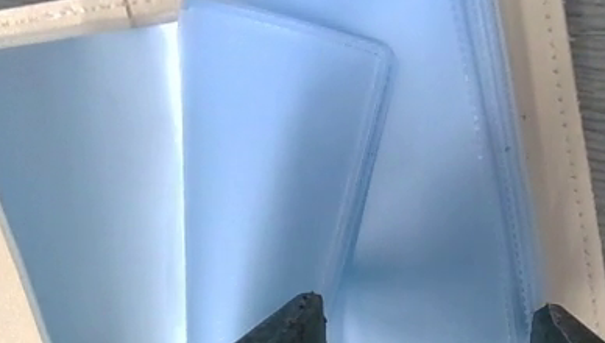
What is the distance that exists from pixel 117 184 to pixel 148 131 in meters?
0.014

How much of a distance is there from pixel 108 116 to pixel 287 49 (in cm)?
5.1

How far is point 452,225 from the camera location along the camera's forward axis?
0.144m

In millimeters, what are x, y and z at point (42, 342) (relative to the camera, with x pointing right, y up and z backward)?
(-60, -41, -170)

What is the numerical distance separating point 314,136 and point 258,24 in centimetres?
2.5

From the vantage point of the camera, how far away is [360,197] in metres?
0.146

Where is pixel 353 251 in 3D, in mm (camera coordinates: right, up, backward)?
(11, -18, -148)

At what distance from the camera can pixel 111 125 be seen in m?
0.171

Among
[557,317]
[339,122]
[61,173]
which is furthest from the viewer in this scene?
[61,173]

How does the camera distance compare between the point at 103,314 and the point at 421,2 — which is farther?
the point at 103,314

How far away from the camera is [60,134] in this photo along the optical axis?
0.168m

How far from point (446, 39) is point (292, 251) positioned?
5.5 cm

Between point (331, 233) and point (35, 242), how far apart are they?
6.9cm

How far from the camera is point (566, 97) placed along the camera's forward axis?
0.483 feet

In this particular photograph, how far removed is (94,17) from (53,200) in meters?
0.047

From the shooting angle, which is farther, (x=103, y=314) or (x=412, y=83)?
(x=103, y=314)

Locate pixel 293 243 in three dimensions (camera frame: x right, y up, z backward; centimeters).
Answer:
(-0.1, -1.6, -14.8)

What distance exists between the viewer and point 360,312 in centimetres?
15.1

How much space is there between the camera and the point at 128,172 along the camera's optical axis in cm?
17.1

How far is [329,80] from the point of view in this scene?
14.2 centimetres

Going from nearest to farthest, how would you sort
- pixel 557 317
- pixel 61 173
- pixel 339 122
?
pixel 557 317, pixel 339 122, pixel 61 173

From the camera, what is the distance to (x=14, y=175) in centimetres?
16.6

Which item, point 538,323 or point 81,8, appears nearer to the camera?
point 538,323
